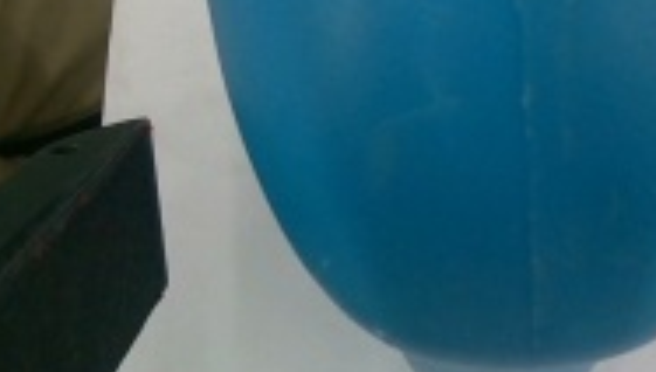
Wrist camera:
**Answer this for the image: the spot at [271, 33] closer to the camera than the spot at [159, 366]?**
Yes.

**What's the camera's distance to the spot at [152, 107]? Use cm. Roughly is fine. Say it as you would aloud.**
Twenty-five centimetres.

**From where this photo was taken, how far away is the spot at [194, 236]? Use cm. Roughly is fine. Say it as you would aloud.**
Twenty-three centimetres.

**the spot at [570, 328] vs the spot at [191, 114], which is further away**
The spot at [191, 114].

